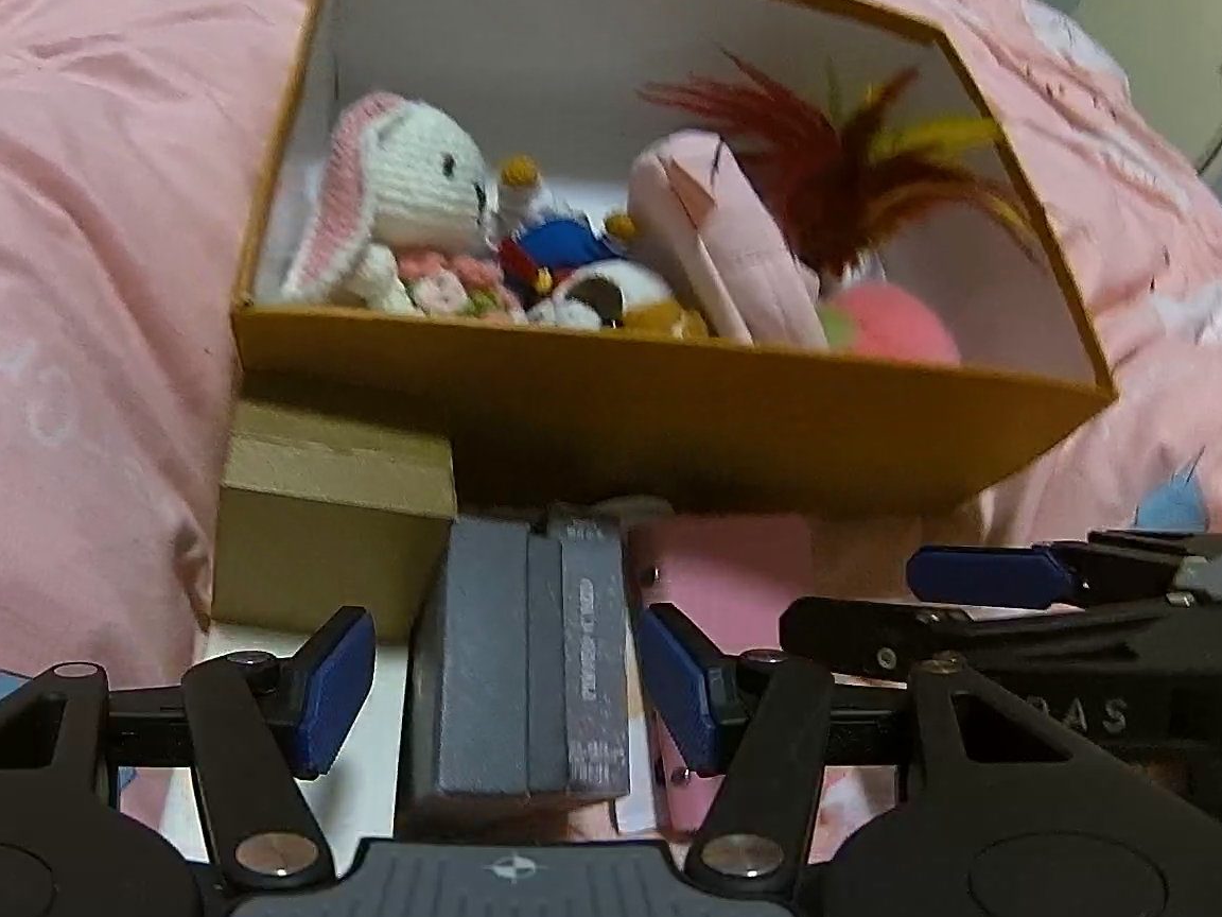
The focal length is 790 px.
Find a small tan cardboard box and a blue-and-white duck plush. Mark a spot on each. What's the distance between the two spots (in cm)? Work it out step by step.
Small tan cardboard box: pixel (341, 509), depth ≈ 19.1 cm
Blue-and-white duck plush: pixel (560, 246), depth ≈ 29.8 cm
Offset across the image ≈ 10.9 cm
Depth offset = 29.8 - 19.1 = 10.7 cm
Distance = √(offset across the image² + depth offset²) = √(10.9² + 10.7²) = 15.3 cm
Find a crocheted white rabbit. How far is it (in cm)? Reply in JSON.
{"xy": [402, 193], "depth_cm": 24.5}
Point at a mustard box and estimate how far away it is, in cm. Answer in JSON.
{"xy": [665, 418], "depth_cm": 23.8}
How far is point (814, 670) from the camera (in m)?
0.098
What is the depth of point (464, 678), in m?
0.189
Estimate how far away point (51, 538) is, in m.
0.170
